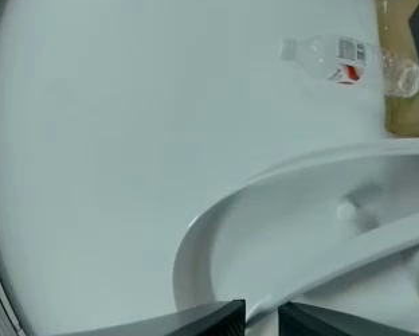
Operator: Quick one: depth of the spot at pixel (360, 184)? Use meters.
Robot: It's roughly 0.113 meters from the lens.
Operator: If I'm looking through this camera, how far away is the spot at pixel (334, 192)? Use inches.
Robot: Around 4.8 inches.
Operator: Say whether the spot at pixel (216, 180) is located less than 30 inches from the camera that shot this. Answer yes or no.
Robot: Yes
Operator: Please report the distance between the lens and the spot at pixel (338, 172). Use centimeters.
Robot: Around 11.6 centimeters.
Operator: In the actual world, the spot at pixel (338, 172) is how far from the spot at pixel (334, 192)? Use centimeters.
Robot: roughly 1.6 centimeters
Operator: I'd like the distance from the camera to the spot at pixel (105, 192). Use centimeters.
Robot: Close to 53.8 centimeters.
